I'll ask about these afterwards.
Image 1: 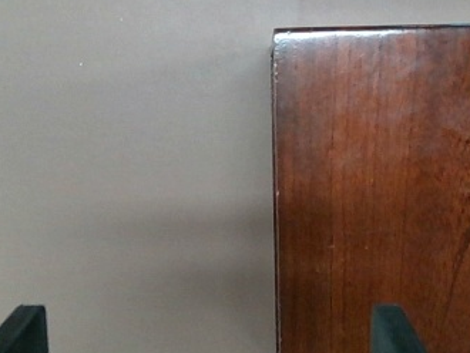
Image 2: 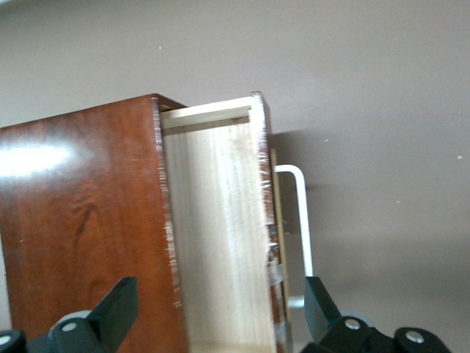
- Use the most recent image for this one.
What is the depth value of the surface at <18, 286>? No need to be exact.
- 37 cm
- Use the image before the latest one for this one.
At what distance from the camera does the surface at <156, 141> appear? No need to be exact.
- 59 cm
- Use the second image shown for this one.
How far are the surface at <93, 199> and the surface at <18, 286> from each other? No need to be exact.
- 17 cm
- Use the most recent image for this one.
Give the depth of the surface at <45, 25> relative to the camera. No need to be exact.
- 61 cm
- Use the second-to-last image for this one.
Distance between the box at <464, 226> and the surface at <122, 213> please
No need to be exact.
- 36 cm
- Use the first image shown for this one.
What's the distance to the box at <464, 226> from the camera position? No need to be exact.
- 38 cm
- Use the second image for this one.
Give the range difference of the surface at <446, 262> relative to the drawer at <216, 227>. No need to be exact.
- 7 cm
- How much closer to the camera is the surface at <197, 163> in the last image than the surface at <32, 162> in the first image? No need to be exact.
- 25 cm
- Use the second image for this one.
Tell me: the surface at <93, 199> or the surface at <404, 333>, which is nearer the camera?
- the surface at <404, 333>
